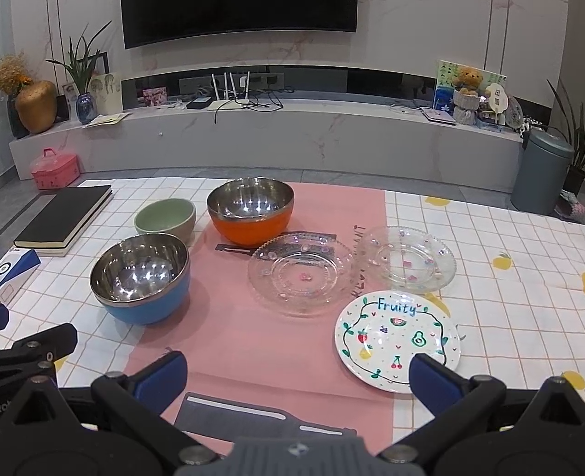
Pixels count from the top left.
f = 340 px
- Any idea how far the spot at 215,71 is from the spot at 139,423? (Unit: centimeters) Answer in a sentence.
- A string stretched from the spot at 215,71 to the spot at 139,423 would measure 188.3cm.
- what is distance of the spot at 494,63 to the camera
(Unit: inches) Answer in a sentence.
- From the lens, the spot at 494,63 is about 55.5in away.
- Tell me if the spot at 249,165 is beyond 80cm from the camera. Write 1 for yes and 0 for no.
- 1
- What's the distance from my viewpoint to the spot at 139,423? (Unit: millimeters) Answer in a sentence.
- Looking through the camera, the spot at 139,423 is about 62mm away.
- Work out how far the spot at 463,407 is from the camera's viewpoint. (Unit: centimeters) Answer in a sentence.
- Measured from the camera, the spot at 463,407 is 6.8cm away.
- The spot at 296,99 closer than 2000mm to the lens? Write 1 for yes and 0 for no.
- 1
